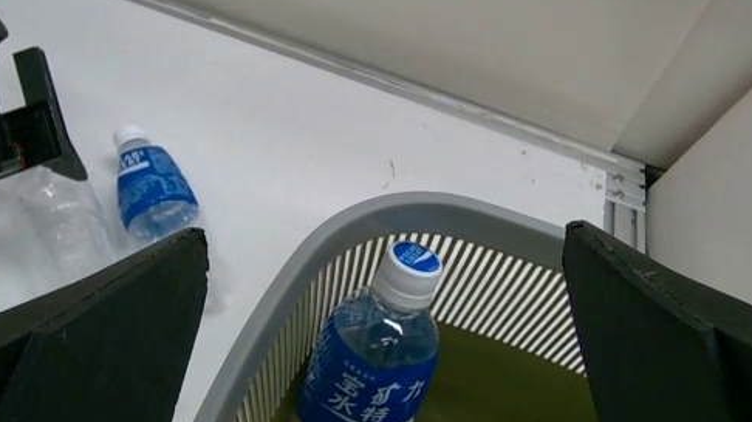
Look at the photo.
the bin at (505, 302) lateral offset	Right by 6 cm
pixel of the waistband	Not visible
